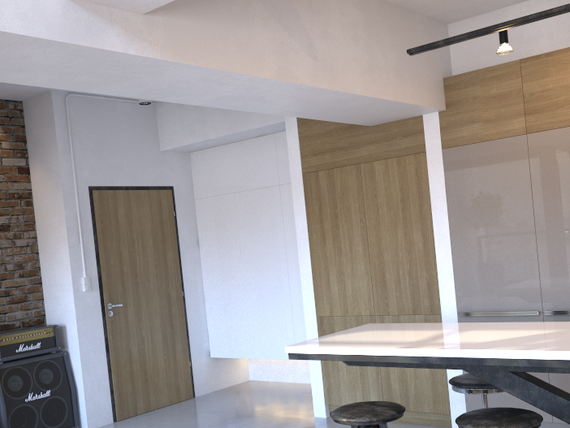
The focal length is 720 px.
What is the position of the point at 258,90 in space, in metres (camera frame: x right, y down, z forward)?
(-0.14, -0.64, 3.82)

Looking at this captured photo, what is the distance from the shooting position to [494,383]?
3381 millimetres

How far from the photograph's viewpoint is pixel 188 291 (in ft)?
23.7

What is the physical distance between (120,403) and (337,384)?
2.07 metres

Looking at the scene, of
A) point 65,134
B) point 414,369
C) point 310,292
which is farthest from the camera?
point 65,134

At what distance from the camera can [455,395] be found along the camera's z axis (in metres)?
5.04

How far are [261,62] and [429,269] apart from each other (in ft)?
7.47

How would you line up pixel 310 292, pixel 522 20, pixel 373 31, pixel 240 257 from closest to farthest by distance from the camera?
pixel 522 20, pixel 373 31, pixel 310 292, pixel 240 257

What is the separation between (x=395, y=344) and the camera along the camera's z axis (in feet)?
11.2

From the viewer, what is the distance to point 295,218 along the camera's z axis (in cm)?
590

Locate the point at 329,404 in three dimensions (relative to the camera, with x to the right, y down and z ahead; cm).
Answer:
(36, 156, 580)

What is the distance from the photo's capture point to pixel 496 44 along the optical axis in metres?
4.96

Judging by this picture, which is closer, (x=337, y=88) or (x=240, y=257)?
(x=337, y=88)

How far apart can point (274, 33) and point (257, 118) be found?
8.83 ft

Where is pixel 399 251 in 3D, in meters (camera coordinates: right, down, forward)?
(0.84, 0.28, 5.30)

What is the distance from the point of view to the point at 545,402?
323 cm

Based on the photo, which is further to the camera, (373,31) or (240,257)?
(240,257)

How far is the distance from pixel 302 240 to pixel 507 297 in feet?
5.75

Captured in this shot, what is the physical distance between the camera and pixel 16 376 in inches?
230

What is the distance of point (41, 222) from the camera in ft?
21.1

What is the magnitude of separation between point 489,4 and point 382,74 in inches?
39.1

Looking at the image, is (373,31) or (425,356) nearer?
(425,356)

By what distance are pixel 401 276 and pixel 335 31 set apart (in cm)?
200
